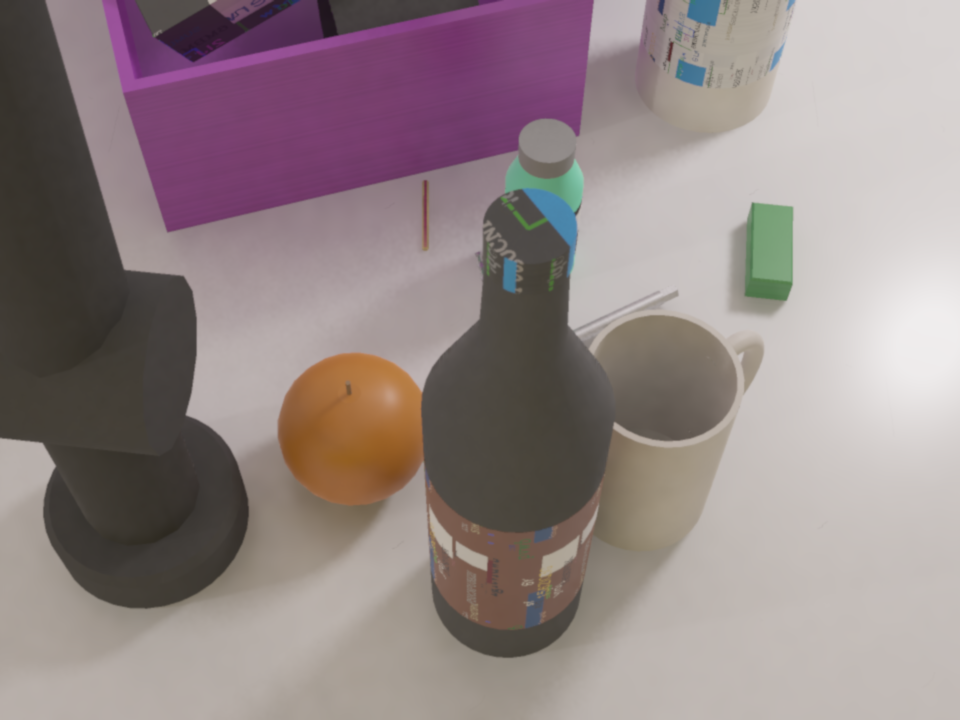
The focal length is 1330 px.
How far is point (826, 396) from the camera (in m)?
0.738
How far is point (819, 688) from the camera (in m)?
0.652
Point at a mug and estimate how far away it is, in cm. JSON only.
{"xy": [667, 401], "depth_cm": 69.2}
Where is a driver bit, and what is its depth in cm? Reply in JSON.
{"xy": [425, 215], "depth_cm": 79.7}
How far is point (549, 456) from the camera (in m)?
0.492
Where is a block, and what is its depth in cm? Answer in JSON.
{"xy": [769, 251], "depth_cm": 76.7}
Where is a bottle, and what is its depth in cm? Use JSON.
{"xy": [515, 441], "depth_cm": 48.6}
